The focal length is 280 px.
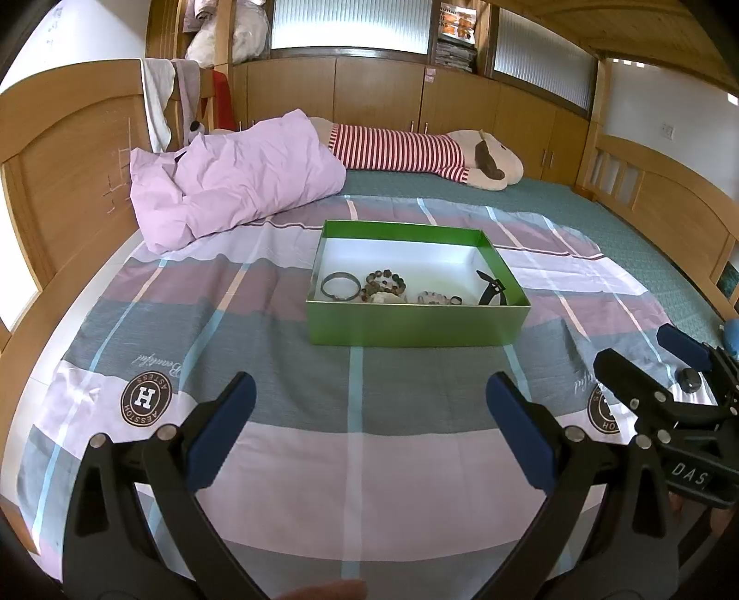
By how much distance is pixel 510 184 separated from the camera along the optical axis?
98.6cm

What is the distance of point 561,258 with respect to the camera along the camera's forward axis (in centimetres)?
57.3

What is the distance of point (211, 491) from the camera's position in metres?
0.184

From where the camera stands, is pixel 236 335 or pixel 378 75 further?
pixel 378 75

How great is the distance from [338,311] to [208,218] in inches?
15.36

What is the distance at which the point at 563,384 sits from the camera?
302 millimetres

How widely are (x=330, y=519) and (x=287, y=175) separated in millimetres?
644

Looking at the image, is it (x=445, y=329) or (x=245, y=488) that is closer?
(x=245, y=488)

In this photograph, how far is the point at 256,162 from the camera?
22.41 inches

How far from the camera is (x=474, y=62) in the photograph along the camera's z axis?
3.524ft

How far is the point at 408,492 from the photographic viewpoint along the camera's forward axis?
0.209m

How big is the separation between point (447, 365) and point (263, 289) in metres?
0.282

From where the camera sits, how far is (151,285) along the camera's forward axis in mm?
394

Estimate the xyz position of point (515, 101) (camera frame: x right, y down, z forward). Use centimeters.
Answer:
(71.3, -93.8, 101.5)

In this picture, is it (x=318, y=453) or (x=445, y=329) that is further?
(x=445, y=329)

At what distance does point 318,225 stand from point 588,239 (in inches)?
30.88

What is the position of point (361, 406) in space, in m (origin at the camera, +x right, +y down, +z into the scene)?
(-0.009, 0.118, 0.280)

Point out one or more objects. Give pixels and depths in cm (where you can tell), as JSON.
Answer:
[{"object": "metal bangle", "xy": [341, 285]}, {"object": "long striped plush toy", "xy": [416, 153], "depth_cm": 95.0}, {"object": "small ring", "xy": [456, 301]}, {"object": "black strap", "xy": [493, 287], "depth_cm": 34.0}, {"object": "green box", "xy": [416, 326], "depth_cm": 32.2}, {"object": "crumpled pink pillow", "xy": [231, 185], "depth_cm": 53.3}]
